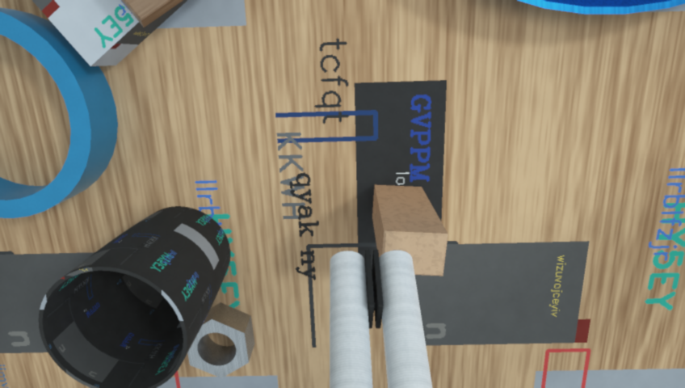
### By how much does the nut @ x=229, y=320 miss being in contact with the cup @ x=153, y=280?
9mm

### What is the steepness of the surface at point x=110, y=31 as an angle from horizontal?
0°

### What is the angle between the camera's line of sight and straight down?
17°

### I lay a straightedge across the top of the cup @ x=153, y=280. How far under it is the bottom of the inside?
71mm

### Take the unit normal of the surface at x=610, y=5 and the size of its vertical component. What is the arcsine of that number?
34°

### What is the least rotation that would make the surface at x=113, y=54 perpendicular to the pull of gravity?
90°

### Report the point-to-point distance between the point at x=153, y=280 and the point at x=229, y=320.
84mm

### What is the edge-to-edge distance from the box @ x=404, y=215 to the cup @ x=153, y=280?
75mm

